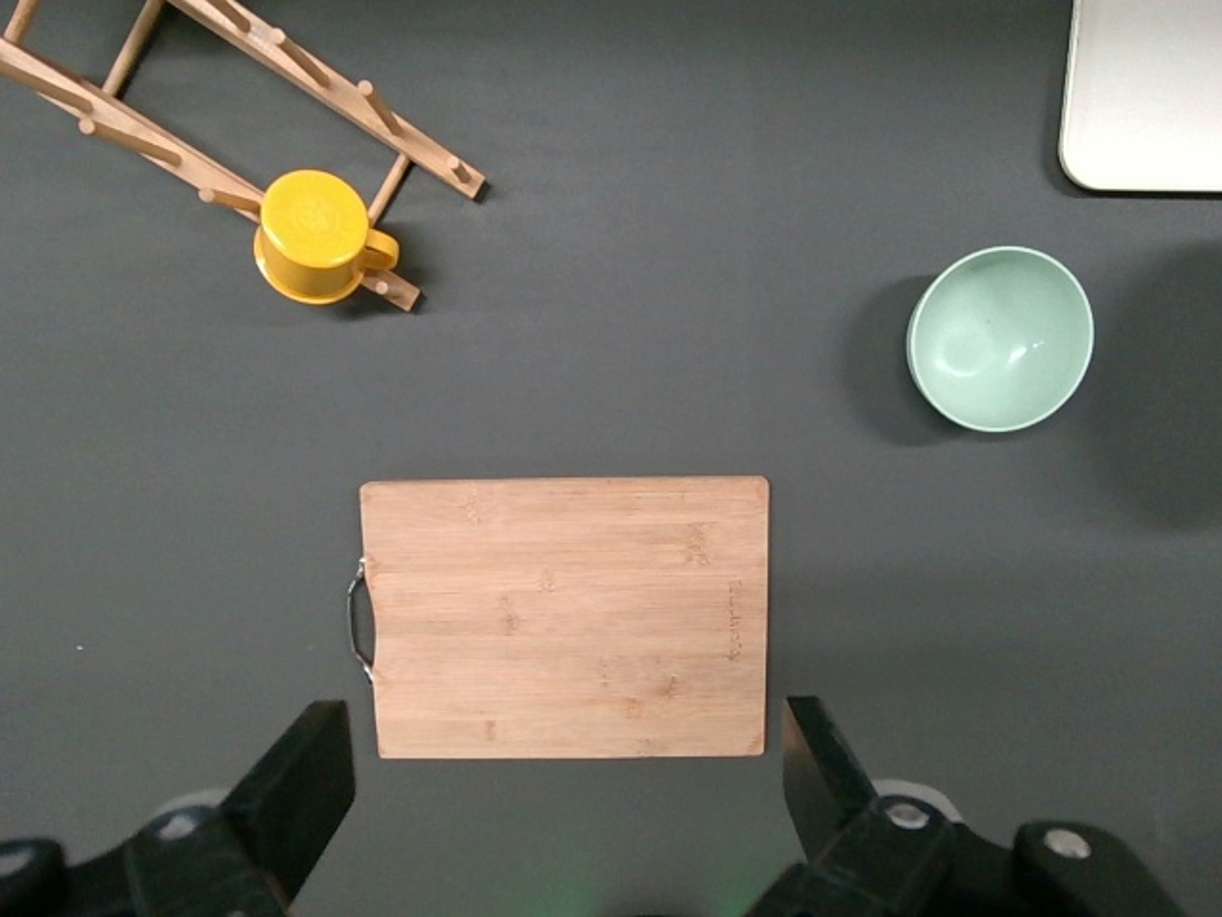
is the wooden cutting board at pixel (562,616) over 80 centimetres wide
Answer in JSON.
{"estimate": false}
